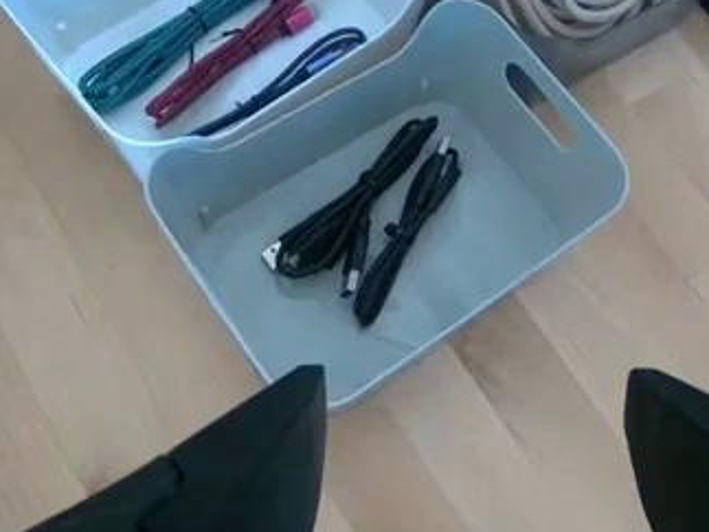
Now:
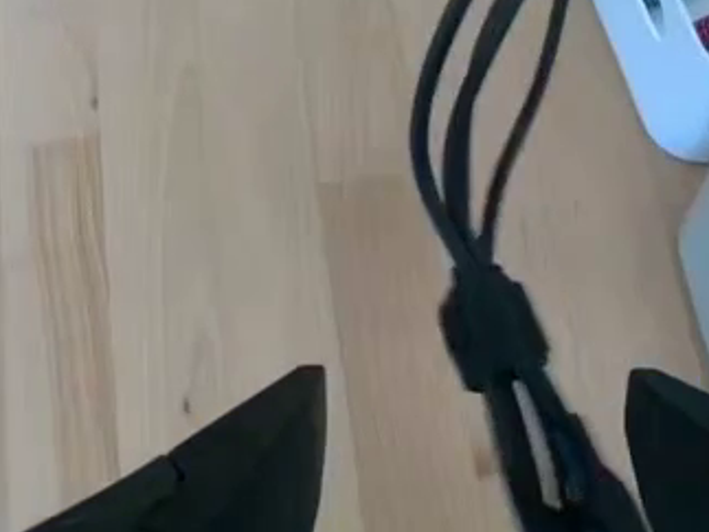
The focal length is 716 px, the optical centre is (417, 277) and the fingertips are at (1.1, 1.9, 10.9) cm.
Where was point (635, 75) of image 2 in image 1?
[120, 156]
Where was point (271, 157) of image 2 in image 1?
out of view
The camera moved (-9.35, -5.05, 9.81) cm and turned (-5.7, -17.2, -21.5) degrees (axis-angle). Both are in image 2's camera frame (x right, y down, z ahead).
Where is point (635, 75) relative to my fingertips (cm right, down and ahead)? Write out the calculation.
Same point in image 1: (120, 156)
Lens distortion: small
Without the rotation = (120, 156) rotated by (5.7, 17.2, 21.5) degrees = (415, 34)
Shift in x = 415 − 635 = -220 px
Pixels from centre = 415 − 417 = -2 px
Depth = (focal length × move right − pixels from centre × move ahead) ÷ shift = (716 × (-9.35) − (-2) × 9.81) ÷ (-220) = (-6694.6 − (-19.62)) ÷ (-220) = -6674.98 ÷ (-220) = 30.3 cm
Right of the camera = (x − centre x) × depth ÷ focal length = (635 − 417) × 30.3 ÷ 716 = 9.2 cm
Down from the camera = (y − centre y) × depth ÷ focal length = (75 − 277) × 30.3 ÷ 716 = -8.5 cm
From the fingertips = (right, down, depth) − fingertips = (9.2, -8.5, 30.3) − (1.1, 1.9, 10.9) = (8.1, -10.4, 19.4) cm
Between the fingers? no
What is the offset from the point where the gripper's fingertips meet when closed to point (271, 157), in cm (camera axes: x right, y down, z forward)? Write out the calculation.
Same point in image 1: out of view, so can't triangulate
Estimated depth ≈ 31.3 cm
Right of the camera = (x − centre x) × depth ÷ focal length = (271 − 417) × 31.3 ÷ 716 = -6.4 cm
Down from the camera = (y − centre y) × depth ÷ focal length = (157 − 277) × 31.3 ÷ 716 = -5.2 cm
From the fingertips = (right, down, depth) − fingertips = (-6.4, -5.2, 31.3) − (1.1, 1.9, 10.9) = (-7.5, -7.1, 20.4) cm
Between the fingers? no
